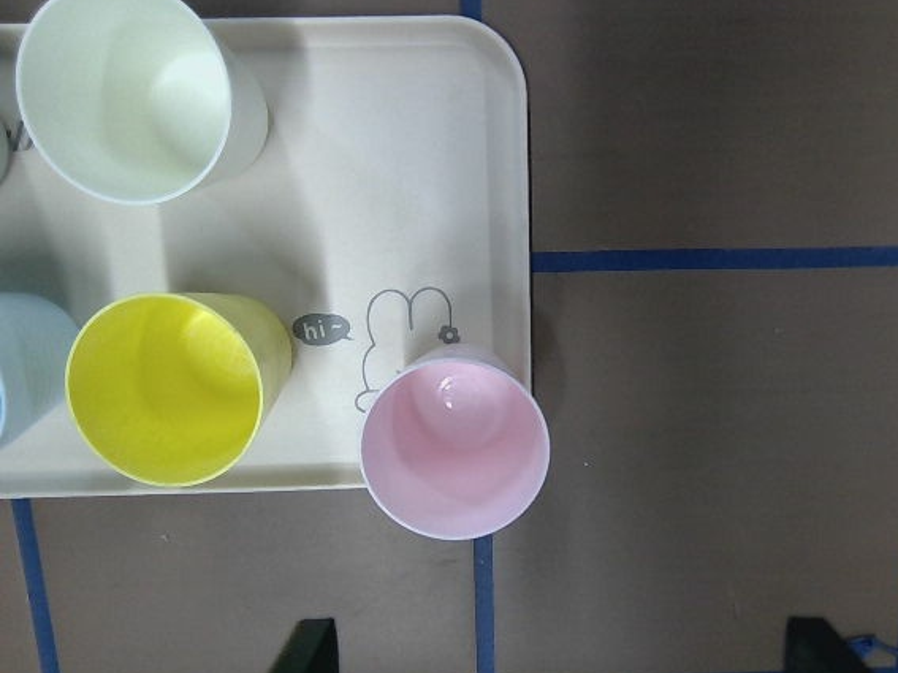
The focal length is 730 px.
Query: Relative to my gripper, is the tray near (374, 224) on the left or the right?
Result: left
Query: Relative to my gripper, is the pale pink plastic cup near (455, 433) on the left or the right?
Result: left
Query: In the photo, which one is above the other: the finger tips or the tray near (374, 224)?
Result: the tray near (374, 224)
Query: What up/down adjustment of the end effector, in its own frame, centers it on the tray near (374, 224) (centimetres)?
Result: up: 10.5 centimetres
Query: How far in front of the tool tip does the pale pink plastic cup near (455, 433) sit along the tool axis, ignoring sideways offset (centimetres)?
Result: 22.3 centimetres
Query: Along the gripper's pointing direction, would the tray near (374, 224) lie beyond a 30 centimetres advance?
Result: no
